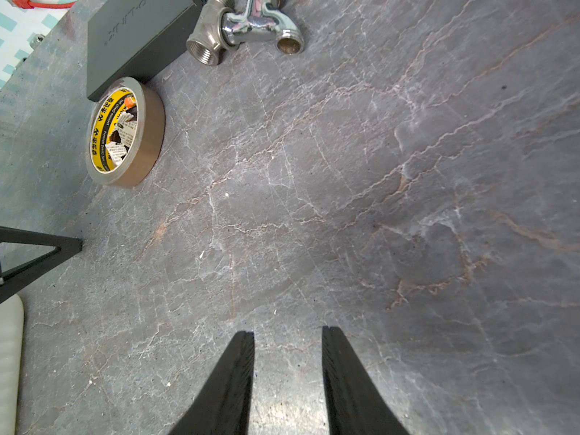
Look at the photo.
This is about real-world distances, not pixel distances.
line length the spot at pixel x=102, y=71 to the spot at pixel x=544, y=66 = 352 mm
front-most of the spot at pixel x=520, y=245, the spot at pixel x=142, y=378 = the spot at pixel x=520, y=245
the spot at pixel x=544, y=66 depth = 111 mm
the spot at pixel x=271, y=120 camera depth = 176 mm
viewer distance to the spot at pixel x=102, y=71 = 249 mm
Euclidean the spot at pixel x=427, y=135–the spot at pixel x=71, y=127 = 427 mm
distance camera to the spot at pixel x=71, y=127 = 326 mm
